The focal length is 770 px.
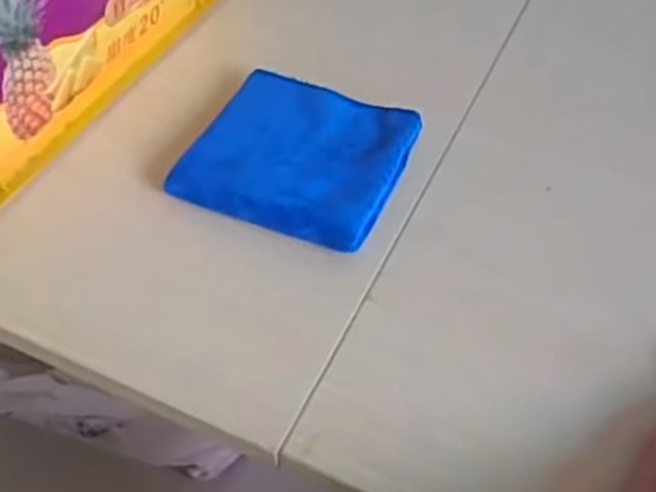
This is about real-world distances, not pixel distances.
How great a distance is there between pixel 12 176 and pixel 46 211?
46mm

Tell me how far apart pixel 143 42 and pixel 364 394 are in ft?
1.36

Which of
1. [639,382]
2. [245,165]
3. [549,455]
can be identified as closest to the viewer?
[549,455]

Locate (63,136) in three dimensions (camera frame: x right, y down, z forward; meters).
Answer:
(-0.230, -0.095, 0.678)

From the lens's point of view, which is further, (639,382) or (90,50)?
(90,50)

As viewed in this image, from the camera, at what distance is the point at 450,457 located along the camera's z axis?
479 millimetres

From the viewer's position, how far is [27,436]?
1.20 metres

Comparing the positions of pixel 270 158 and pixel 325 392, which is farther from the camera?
pixel 270 158

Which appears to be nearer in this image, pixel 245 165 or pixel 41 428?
pixel 245 165

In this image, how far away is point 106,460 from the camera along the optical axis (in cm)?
119.1

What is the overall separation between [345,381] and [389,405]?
0.115ft

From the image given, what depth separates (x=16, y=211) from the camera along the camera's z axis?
60.5 centimetres

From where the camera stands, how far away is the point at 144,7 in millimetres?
704

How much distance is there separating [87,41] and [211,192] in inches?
6.64

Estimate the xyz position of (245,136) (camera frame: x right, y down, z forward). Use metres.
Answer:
(-0.069, -0.091, 0.644)

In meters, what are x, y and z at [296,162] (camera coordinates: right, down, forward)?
(-0.025, -0.068, 0.630)

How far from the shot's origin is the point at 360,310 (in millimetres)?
564

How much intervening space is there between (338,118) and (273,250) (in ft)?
0.45

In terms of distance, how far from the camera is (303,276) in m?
0.60

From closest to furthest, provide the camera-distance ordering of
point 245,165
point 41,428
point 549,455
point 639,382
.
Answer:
point 549,455 < point 639,382 < point 245,165 < point 41,428

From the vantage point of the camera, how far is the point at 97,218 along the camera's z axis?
2.023 feet

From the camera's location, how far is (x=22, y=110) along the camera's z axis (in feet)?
1.98

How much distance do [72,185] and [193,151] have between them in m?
0.10
